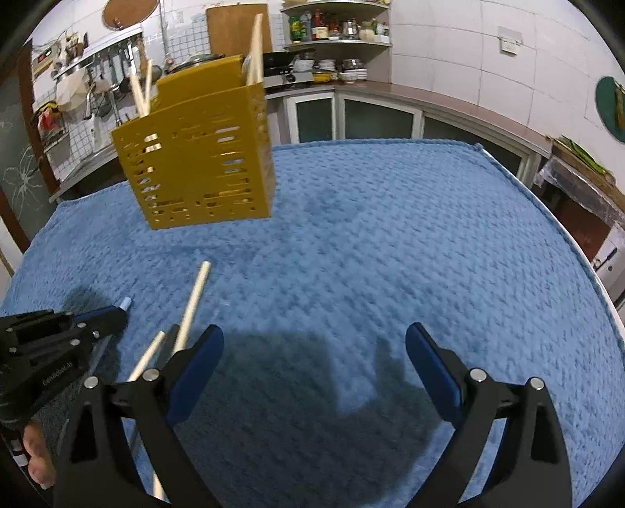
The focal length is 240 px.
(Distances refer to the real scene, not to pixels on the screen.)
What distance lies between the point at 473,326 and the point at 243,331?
16.1 centimetres

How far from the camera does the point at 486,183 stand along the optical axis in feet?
0.926

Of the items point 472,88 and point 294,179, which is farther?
point 472,88

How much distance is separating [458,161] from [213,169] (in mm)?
367

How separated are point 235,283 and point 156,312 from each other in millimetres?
73

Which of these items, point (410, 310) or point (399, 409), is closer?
point (399, 409)

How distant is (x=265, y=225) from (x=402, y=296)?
139mm

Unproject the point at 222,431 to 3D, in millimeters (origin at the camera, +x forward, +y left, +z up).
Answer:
(103, 52, -100)

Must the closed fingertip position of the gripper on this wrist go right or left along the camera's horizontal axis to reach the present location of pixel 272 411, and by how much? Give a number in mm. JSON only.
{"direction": "left", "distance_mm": 24}

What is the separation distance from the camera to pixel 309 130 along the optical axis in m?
1.192

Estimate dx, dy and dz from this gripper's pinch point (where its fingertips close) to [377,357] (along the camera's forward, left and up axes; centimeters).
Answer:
(0.5, -3.8, -2.5)

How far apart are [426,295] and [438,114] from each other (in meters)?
0.924

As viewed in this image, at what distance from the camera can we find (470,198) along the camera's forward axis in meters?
0.251

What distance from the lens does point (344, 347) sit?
140mm

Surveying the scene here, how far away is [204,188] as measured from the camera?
0.683ft

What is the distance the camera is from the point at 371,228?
0.216 metres

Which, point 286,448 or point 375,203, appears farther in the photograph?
point 375,203

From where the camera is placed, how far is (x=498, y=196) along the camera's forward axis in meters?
0.257

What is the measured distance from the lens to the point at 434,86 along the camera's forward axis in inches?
43.06

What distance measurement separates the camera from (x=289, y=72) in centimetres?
104.5

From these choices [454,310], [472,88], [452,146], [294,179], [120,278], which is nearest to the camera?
[454,310]

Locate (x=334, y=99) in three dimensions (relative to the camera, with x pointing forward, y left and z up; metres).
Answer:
(1.131, -0.118, 0.880)

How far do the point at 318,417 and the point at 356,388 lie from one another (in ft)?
0.091

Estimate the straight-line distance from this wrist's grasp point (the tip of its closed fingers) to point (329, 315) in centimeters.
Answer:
2.9

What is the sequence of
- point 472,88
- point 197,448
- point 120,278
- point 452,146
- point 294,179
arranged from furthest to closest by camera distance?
1. point 472,88
2. point 452,146
3. point 294,179
4. point 120,278
5. point 197,448

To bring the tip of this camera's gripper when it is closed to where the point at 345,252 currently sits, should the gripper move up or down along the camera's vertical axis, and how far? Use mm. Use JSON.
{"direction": "up", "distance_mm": 40}

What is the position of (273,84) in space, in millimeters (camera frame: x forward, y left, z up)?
(959, 199, 854)
